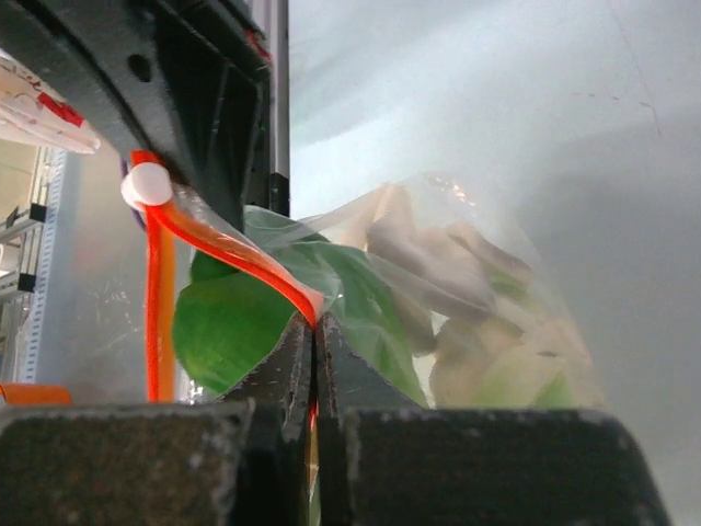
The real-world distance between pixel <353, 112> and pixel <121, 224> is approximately 14.7 in.
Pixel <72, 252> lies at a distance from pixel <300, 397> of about 28.9 in.
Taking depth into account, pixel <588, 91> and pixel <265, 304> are 12.2 in apart.
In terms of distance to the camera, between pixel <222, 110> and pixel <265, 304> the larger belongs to pixel <222, 110>.
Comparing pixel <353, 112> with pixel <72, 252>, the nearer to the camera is pixel <353, 112>.
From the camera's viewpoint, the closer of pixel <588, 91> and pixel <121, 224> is pixel <588, 91>.
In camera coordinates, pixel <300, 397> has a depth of 3.2 in.
